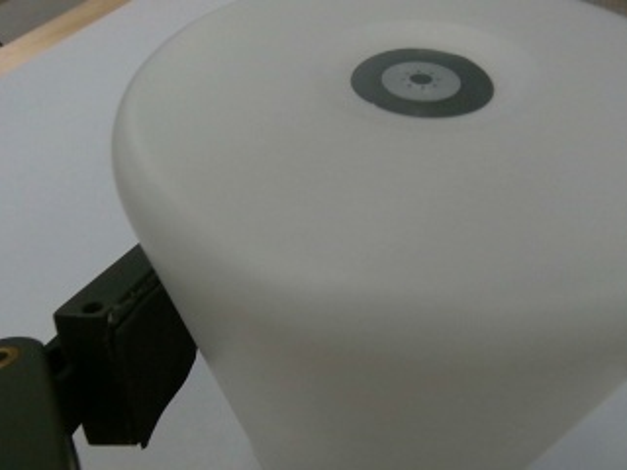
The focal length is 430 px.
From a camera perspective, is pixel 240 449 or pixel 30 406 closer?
pixel 30 406

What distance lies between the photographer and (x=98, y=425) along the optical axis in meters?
0.074

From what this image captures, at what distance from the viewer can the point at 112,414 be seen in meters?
0.073

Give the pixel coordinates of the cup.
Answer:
[426, 218]

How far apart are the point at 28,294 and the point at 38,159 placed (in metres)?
0.099

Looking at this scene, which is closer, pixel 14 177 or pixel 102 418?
pixel 102 418

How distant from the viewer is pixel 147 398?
0.077m

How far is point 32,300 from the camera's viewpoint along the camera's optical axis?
20.9cm

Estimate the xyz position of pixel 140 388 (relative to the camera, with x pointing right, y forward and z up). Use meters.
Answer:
(-0.029, 0.074, -0.026)

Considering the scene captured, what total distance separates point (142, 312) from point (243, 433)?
0.346 ft

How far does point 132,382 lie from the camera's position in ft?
0.236

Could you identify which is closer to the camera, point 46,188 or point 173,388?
point 173,388

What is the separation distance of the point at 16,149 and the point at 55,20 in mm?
227

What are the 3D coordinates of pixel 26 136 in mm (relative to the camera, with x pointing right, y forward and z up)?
(-181, 286, 63)

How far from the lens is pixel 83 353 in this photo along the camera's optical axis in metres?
0.069

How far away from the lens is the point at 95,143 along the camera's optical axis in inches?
10.59

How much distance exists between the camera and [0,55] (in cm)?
40.1

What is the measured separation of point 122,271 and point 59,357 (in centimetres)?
1.7
